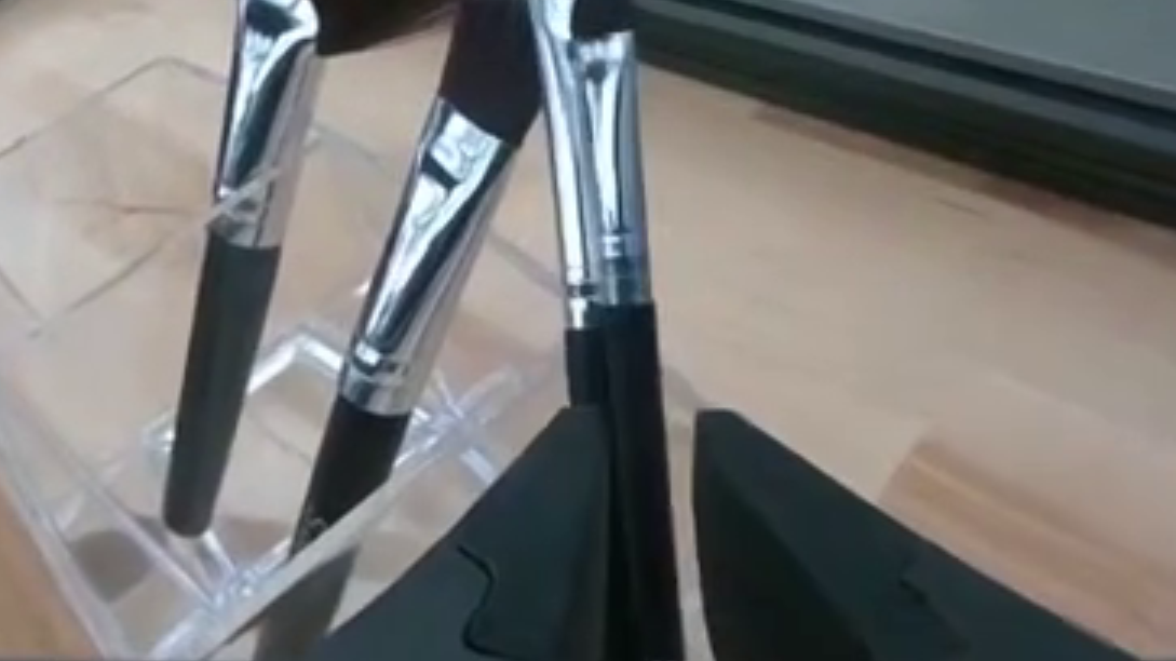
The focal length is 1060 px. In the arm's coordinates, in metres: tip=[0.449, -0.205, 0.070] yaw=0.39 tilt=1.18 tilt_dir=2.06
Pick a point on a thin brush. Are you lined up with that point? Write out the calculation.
Thin brush: at (584, 14)
Going straight down, the gripper lands at: (646, 449)
Gap right in the picture: about 0.000 m
Gap up in the picture: about 0.035 m
Picture right, in the arm's axes = (cos(yaw), sin(yaw)) = (cos(0.39), sin(0.39)) = (0.925, 0.380)
Picture up, in the arm's axes = (-sin(yaw), cos(yaw)) = (-0.380, 0.925)
Move = gap right * picture right + gap up * picture up = 0.000 * (0.925, 0.380) + 0.035 * (-0.380, 0.925) = (-0.013, 0.032) m
New position = tip + move = (0.449, -0.205) + (-0.013, 0.032) = (0.436, -0.173) m
Distance to move = sqrt((-0.013)^2 + 0.032^2) = 0.035 m
Lined up (within 0.02 m)? 0.035 >= 0.02, so no
